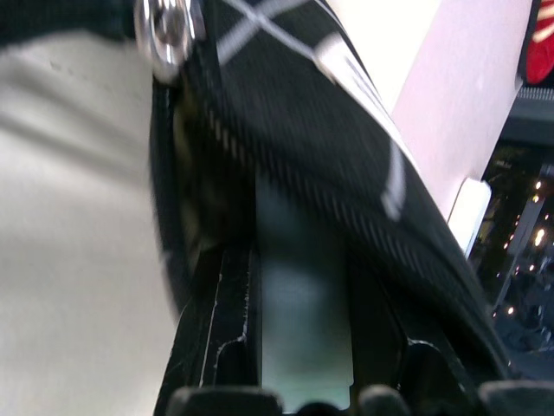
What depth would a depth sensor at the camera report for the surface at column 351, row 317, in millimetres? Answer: Approximately 80 millimeters.
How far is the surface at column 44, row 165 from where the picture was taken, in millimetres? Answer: About 115 millimeters from the camera.
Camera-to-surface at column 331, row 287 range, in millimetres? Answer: I'd estimate 82 millimeters.
